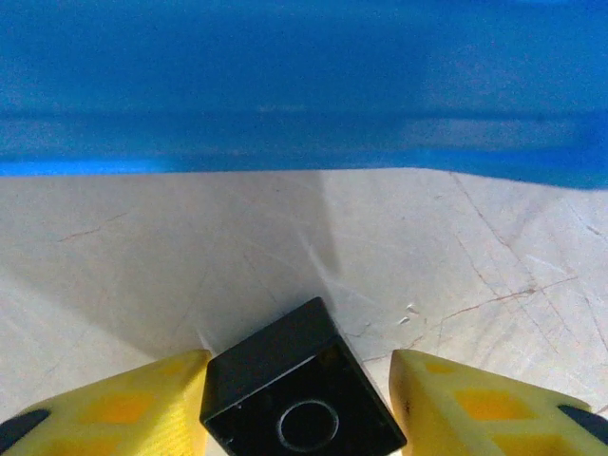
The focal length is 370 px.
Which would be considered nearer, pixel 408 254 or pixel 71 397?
pixel 71 397

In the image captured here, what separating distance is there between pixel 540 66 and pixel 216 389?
100 millimetres

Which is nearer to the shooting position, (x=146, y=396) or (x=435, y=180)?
(x=146, y=396)

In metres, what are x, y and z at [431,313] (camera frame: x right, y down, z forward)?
(0.036, 0.022, 0.100)

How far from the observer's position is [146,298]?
87mm

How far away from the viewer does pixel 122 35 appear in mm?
70

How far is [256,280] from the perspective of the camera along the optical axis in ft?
0.30

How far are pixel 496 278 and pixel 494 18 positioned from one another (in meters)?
0.06

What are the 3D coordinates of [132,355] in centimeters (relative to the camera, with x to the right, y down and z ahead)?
(-4.0, 3.1, 9.0)

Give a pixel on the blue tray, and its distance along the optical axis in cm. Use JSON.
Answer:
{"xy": [285, 95], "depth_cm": 7.5}

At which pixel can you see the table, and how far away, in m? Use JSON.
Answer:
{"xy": [190, 247], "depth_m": 0.086}

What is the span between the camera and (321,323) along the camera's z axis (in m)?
0.08

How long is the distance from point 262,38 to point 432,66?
3.6 centimetres

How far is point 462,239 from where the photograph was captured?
0.10 m

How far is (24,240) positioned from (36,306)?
1.5 cm

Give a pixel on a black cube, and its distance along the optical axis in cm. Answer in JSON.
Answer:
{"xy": [275, 389], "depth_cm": 7.2}

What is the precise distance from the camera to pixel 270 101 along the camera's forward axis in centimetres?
7.5

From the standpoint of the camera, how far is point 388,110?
0.08m

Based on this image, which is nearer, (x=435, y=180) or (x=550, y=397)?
(x=550, y=397)

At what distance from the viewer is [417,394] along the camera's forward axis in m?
0.07
